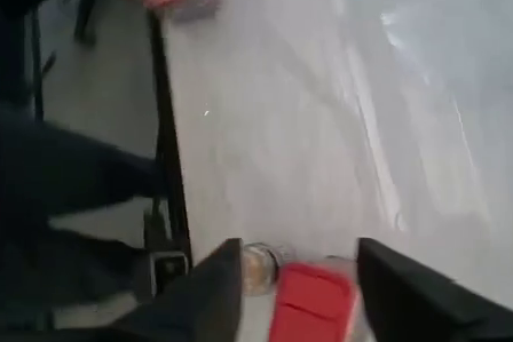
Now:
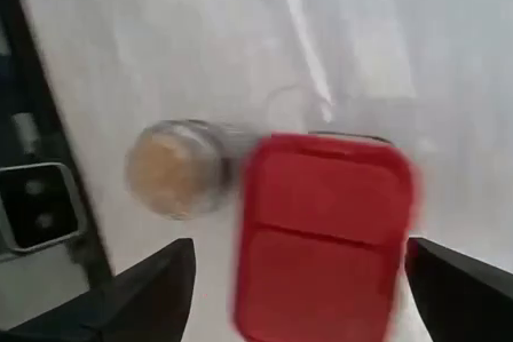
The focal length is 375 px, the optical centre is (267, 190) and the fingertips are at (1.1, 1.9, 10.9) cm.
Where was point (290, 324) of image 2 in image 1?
out of view
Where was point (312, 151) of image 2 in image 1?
[308, 273]
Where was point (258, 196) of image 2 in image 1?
[287, 289]
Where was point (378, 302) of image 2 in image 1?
out of view
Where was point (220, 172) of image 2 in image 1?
[273, 273]
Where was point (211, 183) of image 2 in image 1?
[267, 278]
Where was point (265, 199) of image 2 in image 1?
[290, 291]
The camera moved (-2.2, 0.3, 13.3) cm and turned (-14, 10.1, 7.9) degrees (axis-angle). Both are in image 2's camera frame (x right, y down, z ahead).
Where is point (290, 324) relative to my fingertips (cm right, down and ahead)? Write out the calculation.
In image 1: out of view, so can't triangulate
Depth ≈ 11.4 cm
Right of the camera = (x - centre x) * depth / focal length = (290 - 267) * 11.4 / 375 = 0.7 cm
Down from the camera = (y - centre y) * depth / focal length = (324 - 190) * 11.4 / 375 = 4.1 cm
Offset = (right, down, depth) - fingertips = (0.7, 4.1, 11.4) - (1.1, 1.9, 10.9) = (-0.4, 2.2, 0.5) cm
Between the fingers? no
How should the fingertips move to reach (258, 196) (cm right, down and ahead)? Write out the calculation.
In image 1: (287, 289)
Lens distortion: small, but the point shifts too little to triangulate reliably
Depth ≈ 11.1 cm
Right of the camera = (x - centre x) * depth / focal length = (258 - 267) * 11.1 / 375 = -0.3 cm
Down from the camera = (y - centre y) * depth / focal length = (196 - 190) * 11.1 / 375 = 0.2 cm
Offset = (right, down, depth) - fingertips = (-0.3, 0.2, 11.1) - (1.1, 1.9, 10.9) = (-1.4, -1.7, 0.2) cm
Between the fingers? maybe
